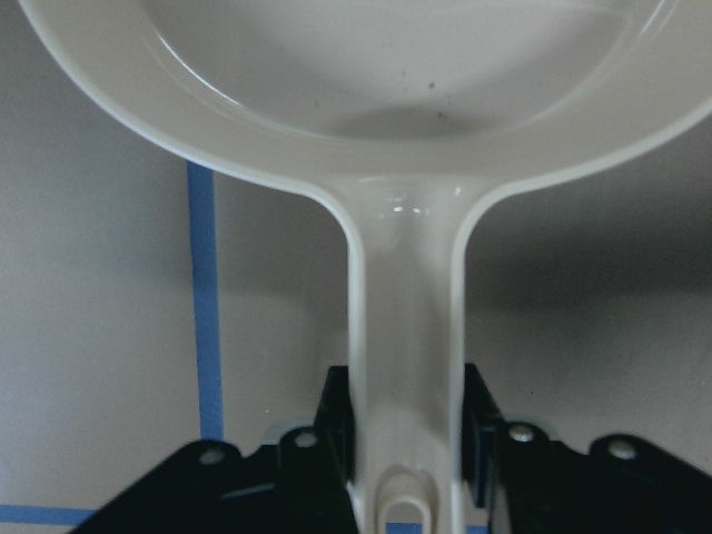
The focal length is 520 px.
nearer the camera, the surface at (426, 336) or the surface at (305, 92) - the surface at (426, 336)
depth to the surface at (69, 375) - 22.1 centimeters
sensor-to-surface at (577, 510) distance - 7.7 centimeters
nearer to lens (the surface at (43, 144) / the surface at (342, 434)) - the surface at (342, 434)
